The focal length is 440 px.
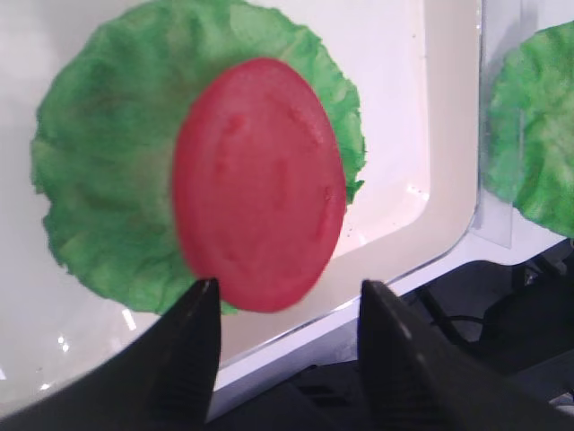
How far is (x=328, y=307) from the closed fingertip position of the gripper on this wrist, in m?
0.091

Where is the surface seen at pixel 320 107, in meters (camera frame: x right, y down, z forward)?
(0.012, -0.031, 0.155)

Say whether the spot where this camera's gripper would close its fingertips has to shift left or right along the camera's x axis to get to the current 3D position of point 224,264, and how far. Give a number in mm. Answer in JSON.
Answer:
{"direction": "left", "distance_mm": 21}

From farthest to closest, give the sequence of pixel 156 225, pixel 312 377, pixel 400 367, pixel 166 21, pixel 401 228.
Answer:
pixel 312 377 > pixel 401 228 > pixel 156 225 > pixel 166 21 > pixel 400 367

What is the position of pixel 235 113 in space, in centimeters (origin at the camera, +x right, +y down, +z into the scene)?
(-1.6, -2.5, 13.3)

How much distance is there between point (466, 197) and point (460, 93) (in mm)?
55

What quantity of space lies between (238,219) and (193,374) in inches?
2.19

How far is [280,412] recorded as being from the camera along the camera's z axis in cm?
48.9

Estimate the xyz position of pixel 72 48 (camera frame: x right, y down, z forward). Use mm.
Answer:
(-70, -48, 145)

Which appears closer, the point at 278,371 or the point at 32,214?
the point at 32,214

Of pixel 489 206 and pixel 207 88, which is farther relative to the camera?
pixel 489 206

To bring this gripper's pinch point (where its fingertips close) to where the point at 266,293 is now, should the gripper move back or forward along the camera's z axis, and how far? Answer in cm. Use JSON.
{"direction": "forward", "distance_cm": 3.0}

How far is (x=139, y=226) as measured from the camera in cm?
15.3

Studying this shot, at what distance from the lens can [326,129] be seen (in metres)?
0.156

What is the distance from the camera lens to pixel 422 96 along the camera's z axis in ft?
0.727

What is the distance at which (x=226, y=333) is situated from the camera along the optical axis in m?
0.191

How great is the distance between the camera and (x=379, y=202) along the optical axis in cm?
23.1

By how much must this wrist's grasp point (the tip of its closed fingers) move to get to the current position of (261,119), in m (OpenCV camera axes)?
(-0.009, -0.052, 0.016)

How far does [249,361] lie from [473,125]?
16.0cm

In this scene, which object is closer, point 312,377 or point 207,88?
point 207,88

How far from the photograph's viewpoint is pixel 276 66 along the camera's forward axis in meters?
0.141

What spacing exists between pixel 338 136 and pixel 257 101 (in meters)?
0.053

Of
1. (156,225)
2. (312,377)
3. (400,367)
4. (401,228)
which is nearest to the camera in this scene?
(400,367)

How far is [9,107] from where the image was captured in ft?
0.466

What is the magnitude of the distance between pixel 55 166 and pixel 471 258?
0.799ft

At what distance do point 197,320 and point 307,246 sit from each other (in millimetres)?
68

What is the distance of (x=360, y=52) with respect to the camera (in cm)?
19.6
